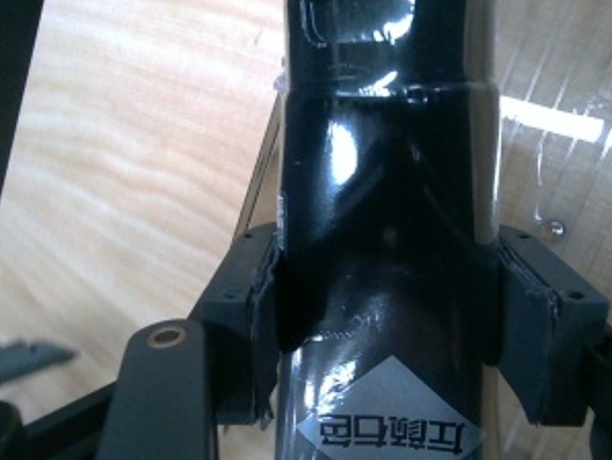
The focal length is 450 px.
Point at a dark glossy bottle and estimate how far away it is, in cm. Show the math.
Pixel: (389, 196)
Edges: (280, 232), (493, 232)
Size in the image = 493 − 280 = 213 px
Actual size ≈ 4.0 cm
Distance = focal length × actual size / size in the image = 450 × 4.0 / 213 = 8.5 cm
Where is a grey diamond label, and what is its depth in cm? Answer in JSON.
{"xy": [391, 432], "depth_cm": 7.9}
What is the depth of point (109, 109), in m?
0.263
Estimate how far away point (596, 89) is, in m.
0.153
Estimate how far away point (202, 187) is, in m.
0.232
